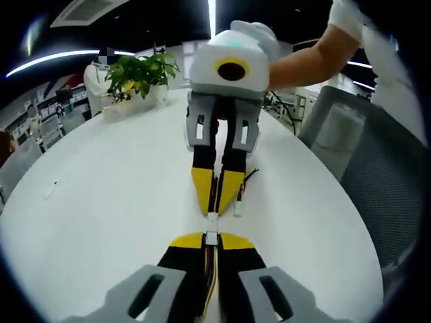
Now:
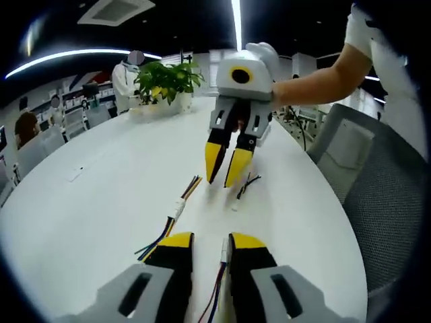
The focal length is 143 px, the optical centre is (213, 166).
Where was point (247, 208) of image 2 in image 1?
[252, 212]
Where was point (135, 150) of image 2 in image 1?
[110, 153]
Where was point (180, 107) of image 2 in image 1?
[156, 100]
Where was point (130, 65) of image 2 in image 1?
[101, 64]
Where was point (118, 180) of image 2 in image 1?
[94, 193]
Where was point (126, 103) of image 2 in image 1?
[100, 103]
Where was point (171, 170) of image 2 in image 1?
[152, 173]
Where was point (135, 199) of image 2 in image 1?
[115, 216]
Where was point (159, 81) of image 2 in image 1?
[131, 74]
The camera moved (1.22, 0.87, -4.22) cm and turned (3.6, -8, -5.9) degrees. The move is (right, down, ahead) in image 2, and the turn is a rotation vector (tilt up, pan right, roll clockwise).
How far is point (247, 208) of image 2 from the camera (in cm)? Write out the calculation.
In image 1: (252, 212)
Lens distortion: small
Without the rotation = (252, 212) rotated by (-3.6, 8, 5.9) degrees = (270, 230)
Parallax in x = 270 - 247 = 23 px
Pixels from centre = 270 - 213 = 57 px
Depth = (focal length × move right - pixels from centre × move ahead) / parallax = (143 × 1.22 - 57 × (-4.22)) / 23 = (174.46 - (-240.54)) / 23 = 415 / 23 = 18.0 cm
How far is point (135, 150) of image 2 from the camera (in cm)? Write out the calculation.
In image 1: (110, 153)
Lens distortion: too large to triangulate
Estimated depth ≈ 34.5 cm
